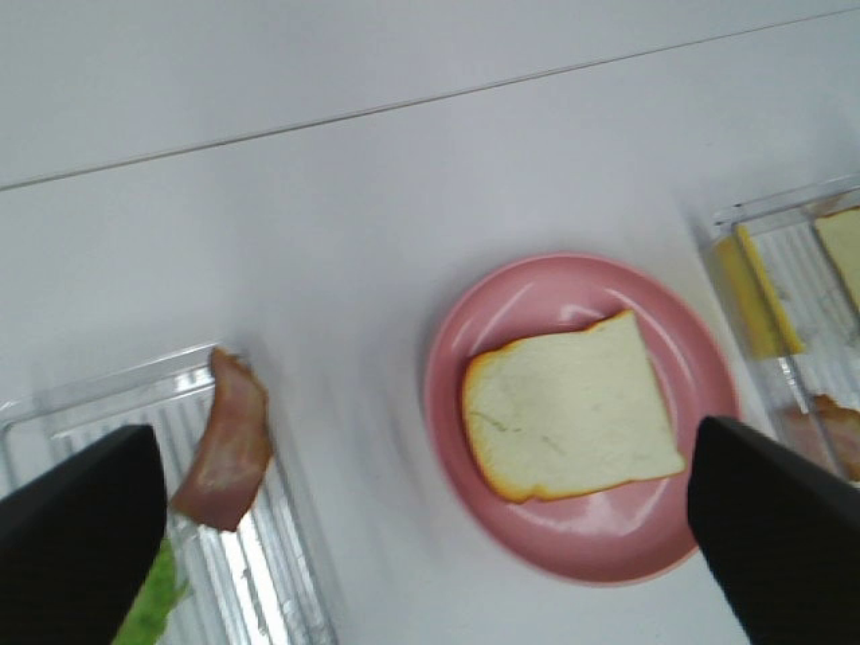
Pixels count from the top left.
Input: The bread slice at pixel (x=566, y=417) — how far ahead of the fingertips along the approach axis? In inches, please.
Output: Along where the gripper points, the separation between its tips and the bread slice at pixel (x=566, y=417) is 10.3 in.
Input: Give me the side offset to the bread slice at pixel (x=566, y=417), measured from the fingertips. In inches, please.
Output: Lining my fingers up with the bread slice at pixel (x=566, y=417) takes a sideways move of 3.6 in right.
